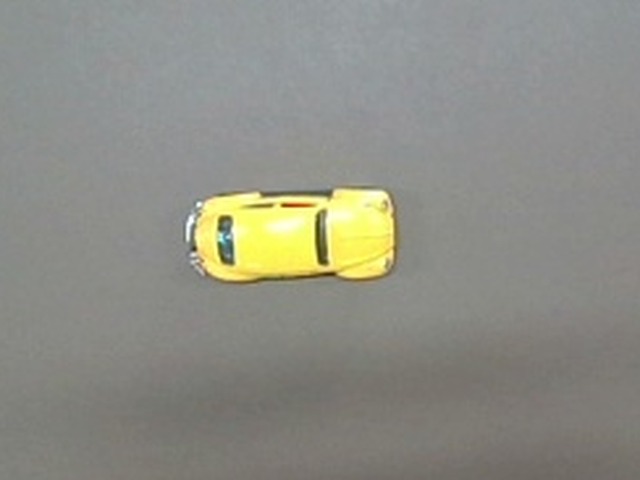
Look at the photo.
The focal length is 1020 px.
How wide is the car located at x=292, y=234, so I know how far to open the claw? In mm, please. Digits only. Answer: 45
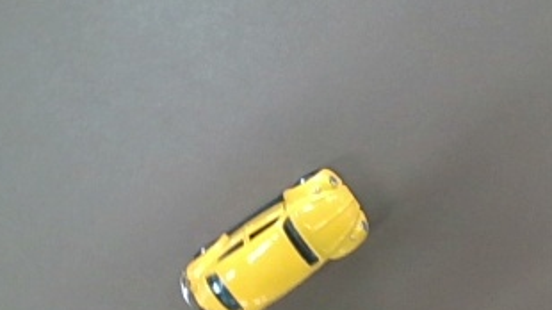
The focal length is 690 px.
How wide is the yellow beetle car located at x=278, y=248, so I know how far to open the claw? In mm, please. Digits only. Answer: 47
